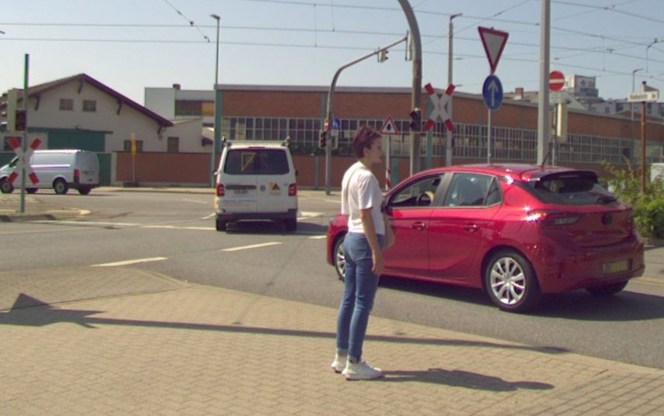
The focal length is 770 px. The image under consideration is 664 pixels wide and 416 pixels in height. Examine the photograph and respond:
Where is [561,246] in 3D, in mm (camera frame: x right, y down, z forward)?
(2083, 327, 7048)

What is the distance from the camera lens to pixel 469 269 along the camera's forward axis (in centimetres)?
791

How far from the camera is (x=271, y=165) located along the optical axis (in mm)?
16740

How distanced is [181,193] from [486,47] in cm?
3192

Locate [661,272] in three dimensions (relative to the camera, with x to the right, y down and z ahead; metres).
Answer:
(3.14, 0.59, 7.42)

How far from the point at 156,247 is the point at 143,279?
399 centimetres

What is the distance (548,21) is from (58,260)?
12394 mm

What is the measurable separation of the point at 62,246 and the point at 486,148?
1403 inches

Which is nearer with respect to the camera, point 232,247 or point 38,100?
point 232,247

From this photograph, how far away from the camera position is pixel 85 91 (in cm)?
5576

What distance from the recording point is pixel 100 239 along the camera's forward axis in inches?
677

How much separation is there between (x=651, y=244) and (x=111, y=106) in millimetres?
53609

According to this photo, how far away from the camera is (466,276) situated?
26.0 ft

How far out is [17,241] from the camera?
52.3 feet

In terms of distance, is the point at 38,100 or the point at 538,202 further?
the point at 38,100

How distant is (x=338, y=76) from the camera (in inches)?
1478

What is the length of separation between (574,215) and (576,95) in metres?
15.4

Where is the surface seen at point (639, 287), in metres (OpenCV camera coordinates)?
(2.85, 0.71, 7.22)

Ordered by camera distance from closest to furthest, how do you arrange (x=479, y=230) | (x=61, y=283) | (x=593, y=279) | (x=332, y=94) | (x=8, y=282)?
(x=593, y=279), (x=479, y=230), (x=61, y=283), (x=8, y=282), (x=332, y=94)

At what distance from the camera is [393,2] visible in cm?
1956

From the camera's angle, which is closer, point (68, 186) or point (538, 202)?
point (538, 202)

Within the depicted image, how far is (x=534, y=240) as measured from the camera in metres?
7.25

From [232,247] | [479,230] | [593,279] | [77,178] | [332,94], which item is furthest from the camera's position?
[332,94]
